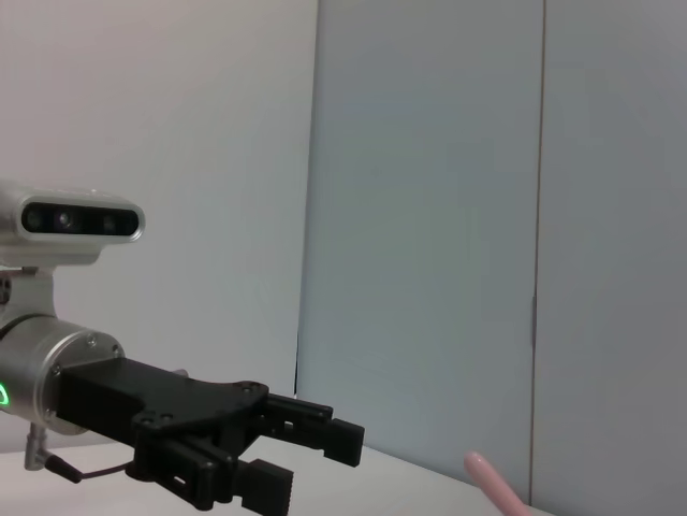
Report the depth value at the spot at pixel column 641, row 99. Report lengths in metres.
Roughly 0.600 m from the viewpoint.

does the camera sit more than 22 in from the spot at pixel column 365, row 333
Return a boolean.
True

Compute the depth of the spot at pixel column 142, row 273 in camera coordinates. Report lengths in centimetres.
I'd say 79.6 cm.

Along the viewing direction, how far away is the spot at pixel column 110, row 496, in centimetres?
About 59.0 cm from the camera.

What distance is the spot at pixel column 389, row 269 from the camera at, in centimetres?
The spot at pixel column 389, row 269 sits about 82.7 cm away.

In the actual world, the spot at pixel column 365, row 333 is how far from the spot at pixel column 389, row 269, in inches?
About 3.6 in.

